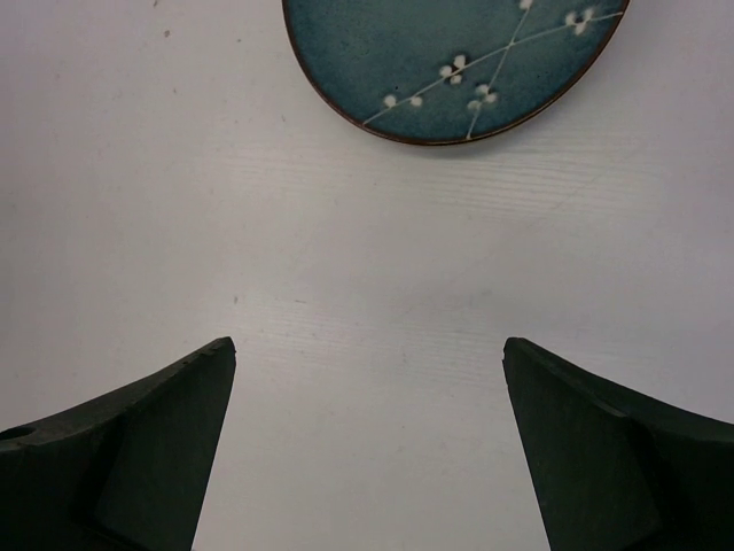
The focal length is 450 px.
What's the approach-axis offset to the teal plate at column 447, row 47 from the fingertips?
224 mm.
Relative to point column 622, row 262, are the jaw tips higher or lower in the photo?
Lower.
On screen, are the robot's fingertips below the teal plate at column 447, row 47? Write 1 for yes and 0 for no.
1.
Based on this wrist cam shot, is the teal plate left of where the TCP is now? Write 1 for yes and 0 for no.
0
